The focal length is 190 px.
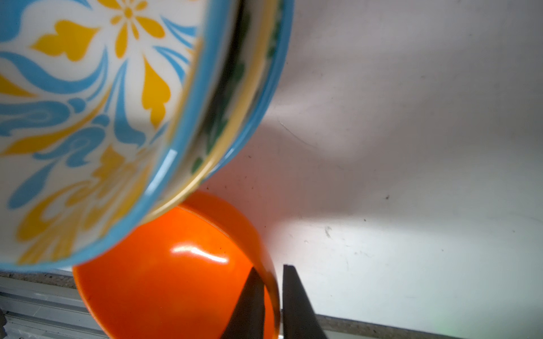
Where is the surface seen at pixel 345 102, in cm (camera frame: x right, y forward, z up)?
(4.1, 10.6, 3.4)

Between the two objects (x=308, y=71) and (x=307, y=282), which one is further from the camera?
(x=307, y=282)

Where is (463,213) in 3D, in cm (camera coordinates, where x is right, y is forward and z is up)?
(11.4, 11.3, -2.5)

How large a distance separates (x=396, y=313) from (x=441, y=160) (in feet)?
0.361

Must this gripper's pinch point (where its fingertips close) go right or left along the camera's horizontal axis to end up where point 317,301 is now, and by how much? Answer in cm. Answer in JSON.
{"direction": "right", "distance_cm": 3.6}

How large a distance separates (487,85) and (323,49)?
82mm

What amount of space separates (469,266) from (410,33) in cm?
13.7

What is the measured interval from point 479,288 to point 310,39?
7.11 inches

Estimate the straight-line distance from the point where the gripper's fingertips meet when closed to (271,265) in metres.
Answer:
0.011

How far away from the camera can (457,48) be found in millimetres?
91

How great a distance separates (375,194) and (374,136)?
3.4 cm

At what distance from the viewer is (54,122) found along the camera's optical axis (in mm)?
70

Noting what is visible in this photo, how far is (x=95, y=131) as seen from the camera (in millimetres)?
74

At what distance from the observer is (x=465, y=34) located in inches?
3.52

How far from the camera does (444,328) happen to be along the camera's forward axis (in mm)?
137

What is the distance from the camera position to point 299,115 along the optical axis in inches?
4.41

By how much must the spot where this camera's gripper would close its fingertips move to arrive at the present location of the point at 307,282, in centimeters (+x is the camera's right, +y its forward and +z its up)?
(2.7, 5.1, -3.1)

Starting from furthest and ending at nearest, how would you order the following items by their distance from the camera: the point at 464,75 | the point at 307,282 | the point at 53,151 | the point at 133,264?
1. the point at 307,282
2. the point at 133,264
3. the point at 464,75
4. the point at 53,151

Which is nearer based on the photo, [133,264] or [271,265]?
[271,265]

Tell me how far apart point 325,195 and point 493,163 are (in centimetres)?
9.0

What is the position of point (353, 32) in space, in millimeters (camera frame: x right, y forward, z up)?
(41, 96, 64)

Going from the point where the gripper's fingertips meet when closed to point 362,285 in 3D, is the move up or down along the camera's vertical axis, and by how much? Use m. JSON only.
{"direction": "down", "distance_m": 0.030}

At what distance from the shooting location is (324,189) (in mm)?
123

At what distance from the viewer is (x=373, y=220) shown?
124 mm

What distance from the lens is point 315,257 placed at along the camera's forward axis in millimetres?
138

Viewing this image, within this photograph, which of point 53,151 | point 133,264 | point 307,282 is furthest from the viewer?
point 307,282
